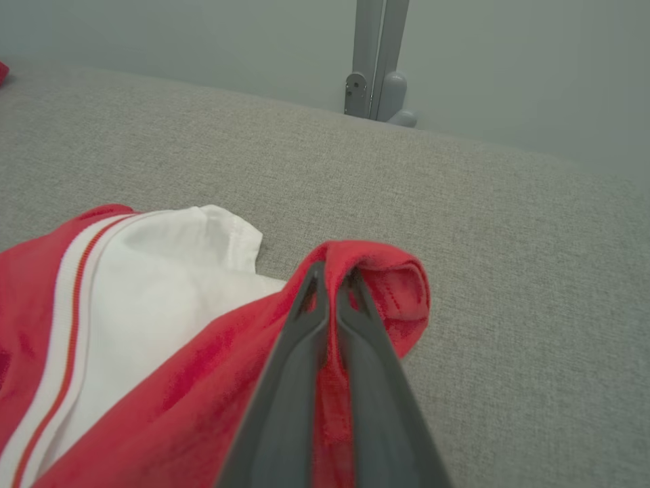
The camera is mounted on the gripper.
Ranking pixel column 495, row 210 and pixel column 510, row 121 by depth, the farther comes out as pixel column 510, row 121.
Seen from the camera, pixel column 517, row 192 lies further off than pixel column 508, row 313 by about 6 cm.
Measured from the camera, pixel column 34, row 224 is 20 cm away.
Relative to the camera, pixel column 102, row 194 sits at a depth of 22 cm.
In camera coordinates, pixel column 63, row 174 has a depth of 23 cm.
